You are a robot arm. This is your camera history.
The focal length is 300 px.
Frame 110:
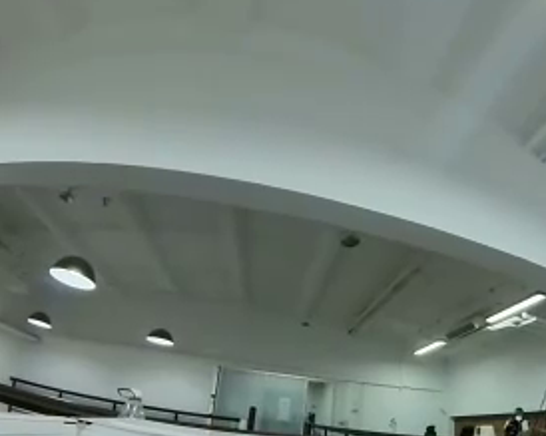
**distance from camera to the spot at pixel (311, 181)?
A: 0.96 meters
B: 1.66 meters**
B: 1.66 meters

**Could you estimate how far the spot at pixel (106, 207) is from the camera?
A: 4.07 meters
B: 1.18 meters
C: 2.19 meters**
A: 4.07 meters

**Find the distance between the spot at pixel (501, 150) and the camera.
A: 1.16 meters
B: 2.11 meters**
B: 2.11 meters

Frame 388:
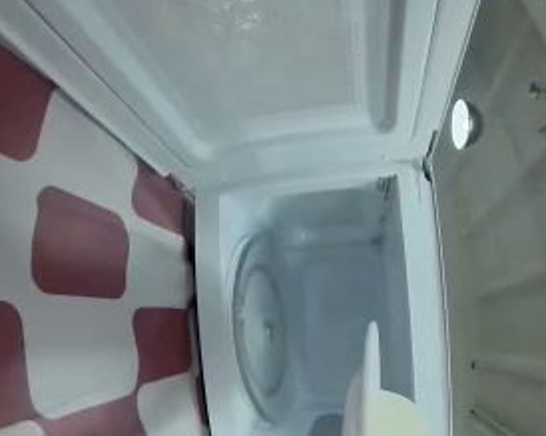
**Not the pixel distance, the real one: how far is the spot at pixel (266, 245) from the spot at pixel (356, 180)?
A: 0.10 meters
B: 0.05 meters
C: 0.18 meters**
C: 0.18 meters

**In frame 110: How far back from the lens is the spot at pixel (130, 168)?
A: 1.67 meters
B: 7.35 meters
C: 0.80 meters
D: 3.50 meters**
A: 1.67 meters

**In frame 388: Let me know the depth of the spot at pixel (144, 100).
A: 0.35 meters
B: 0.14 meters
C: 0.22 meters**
C: 0.22 meters

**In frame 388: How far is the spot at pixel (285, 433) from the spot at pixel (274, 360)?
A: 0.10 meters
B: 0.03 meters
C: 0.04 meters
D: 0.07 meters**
A: 0.10 meters

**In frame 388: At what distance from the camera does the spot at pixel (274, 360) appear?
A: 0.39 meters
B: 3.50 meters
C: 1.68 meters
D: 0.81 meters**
A: 0.39 meters

